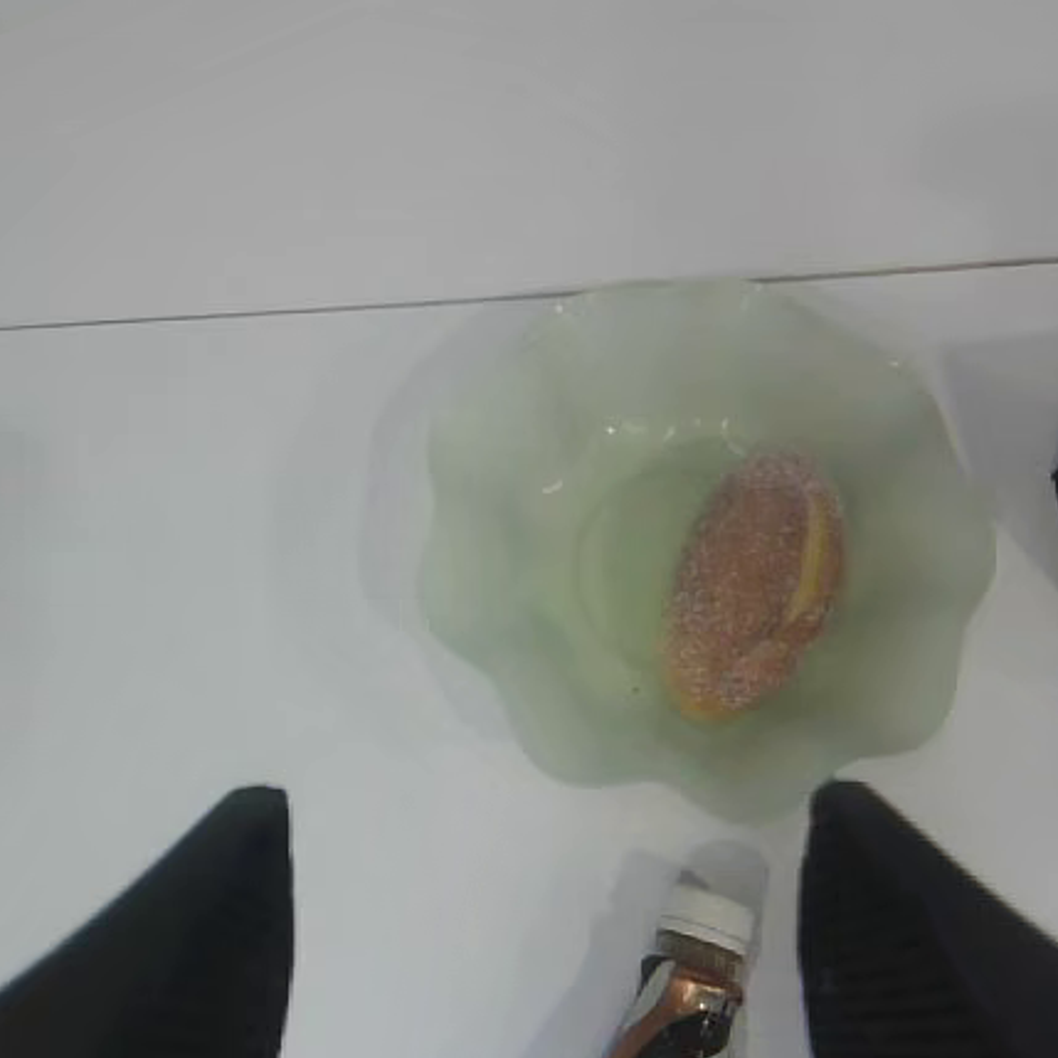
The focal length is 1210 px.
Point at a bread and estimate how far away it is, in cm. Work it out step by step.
Position in the image: (755, 585)
Edges: (701, 719), (805, 460)
Size in pixels = √((805 − 701)² + (719 − 460)²) = 279 px
True size ≈ 10.9 cm
Distance from the camera = focal length × true size / size in pixels = 1210 × 10.9 / 279 = 47.3 cm
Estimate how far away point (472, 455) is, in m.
0.484
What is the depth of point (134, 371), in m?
0.539
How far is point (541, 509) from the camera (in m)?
0.512
